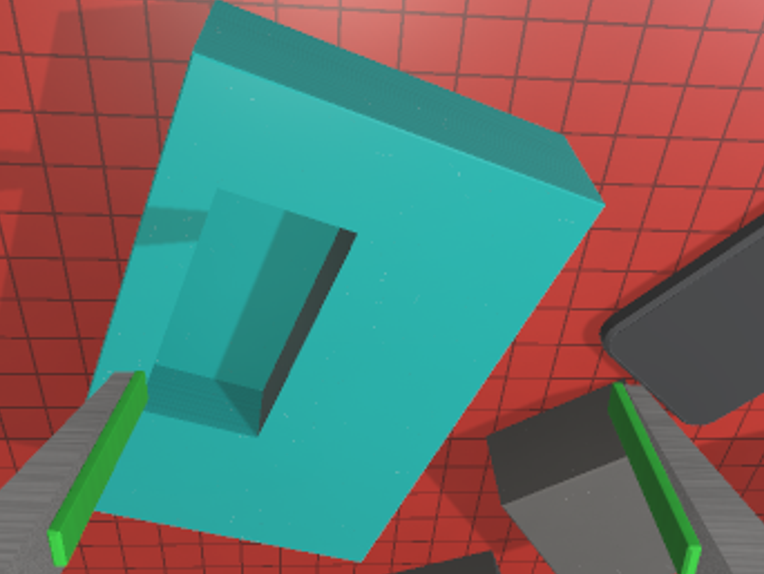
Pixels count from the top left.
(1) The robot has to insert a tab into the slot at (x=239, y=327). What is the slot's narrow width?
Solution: about 3.7 cm
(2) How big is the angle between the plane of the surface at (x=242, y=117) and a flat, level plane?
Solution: about 0 degrees
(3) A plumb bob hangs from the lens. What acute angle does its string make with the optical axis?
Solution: about 38 degrees
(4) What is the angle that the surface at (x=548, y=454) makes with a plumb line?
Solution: about 0 degrees
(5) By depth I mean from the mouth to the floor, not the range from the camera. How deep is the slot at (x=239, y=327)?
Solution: about 1.9 cm
